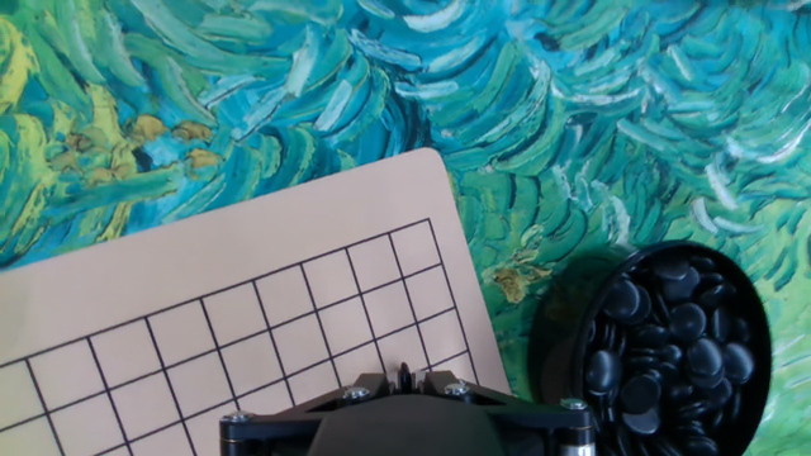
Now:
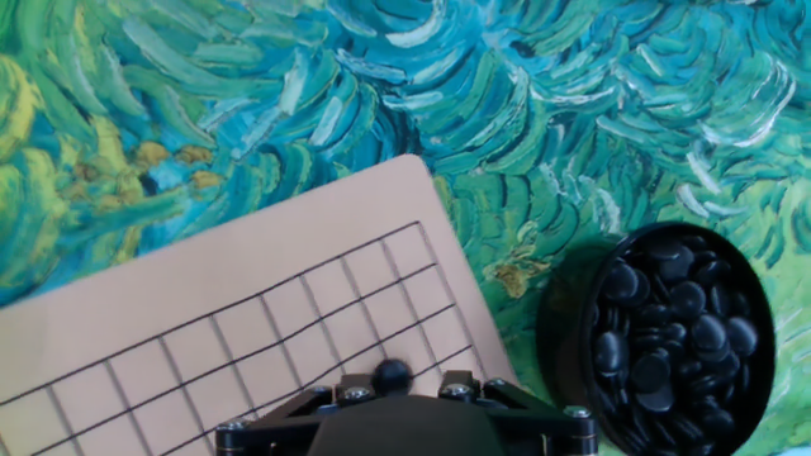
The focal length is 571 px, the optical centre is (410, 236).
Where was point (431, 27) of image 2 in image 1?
[453, 11]
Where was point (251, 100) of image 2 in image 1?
[256, 78]
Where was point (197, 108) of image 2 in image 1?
[199, 83]
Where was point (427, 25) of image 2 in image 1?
[449, 10]
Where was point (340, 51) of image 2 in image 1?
[354, 31]
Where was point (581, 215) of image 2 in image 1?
[589, 223]
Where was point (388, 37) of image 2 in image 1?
[406, 19]
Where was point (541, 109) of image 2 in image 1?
[560, 108]
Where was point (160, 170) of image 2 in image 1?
[156, 145]
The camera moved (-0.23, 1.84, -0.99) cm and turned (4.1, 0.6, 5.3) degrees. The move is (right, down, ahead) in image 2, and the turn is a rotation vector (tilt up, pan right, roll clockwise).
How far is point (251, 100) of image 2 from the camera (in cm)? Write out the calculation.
Match in image 1: (256, 78)
Lens distortion: small
Without the rotation = (256, 78) rotated by (-4.1, -0.6, -5.3) degrees = (240, 136)
Shift in y = 136 - 100 = 36 px
Pixels from centre = 136 - 236 = -100 px
Depth = (focal length × move down - pixels from centre × move ahead) / shift = (571 × 1.84 - (-100) × (-0.99)) / 36 = (1050.64 - 99) / 36 = 951.64 / 36 = 26.4 cm
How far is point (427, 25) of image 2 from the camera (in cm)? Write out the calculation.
Match in image 1: (449, 10)
Lens distortion: small
Without the rotation = (449, 10) rotated by (-4.1, -0.6, -5.3) degrees = (423, 54)
Shift in y = 54 - 25 = 29 px
Pixels from centre = 54 - 236 = -182 px
Depth = (focal length × move down - pixels from centre × move ahead) / shift = (571 × 1.84 - (-182) × (-0.99)) / 29 = (1050.64 - 180.18) / 29 = 870.46 / 29 = 30.0 cm
